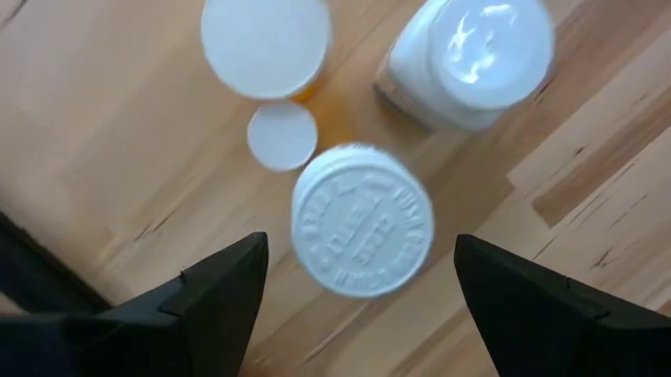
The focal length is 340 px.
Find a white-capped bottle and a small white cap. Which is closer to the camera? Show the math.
White-capped bottle: at (361, 233), depth ≈ 10.3 cm
Small white cap: at (280, 133), depth ≈ 13.7 cm
Comparison: 10.3 < 13.7
Closer: white-capped bottle
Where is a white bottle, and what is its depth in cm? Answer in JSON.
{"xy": [477, 58], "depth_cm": 10.9}
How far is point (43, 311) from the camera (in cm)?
18.8
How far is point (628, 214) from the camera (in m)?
0.207
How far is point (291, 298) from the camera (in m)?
0.206
